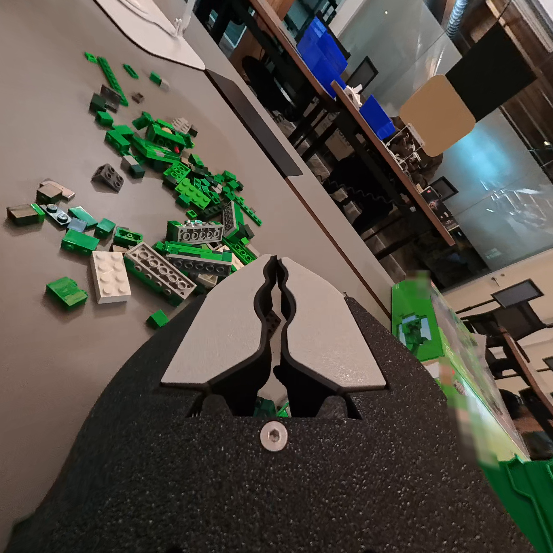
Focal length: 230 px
1. Depth ordering question: the spot at pixel (520, 407) in front of the spot at pixel (541, 505) relative to the camera? Yes or no?
No.
2. The spot at pixel (551, 395) vs the spot at pixel (241, 189), which is nearer the lens?
spot at pixel (241, 189)
3. Give me the difference in range between the spot at pixel (1, 337) and the spot at pixel (330, 543), the first being farther. Measure in m.
0.072
4. Any idea how far the spot at pixel (433, 95) is from the spot at pixel (541, 505), in m?
1.625
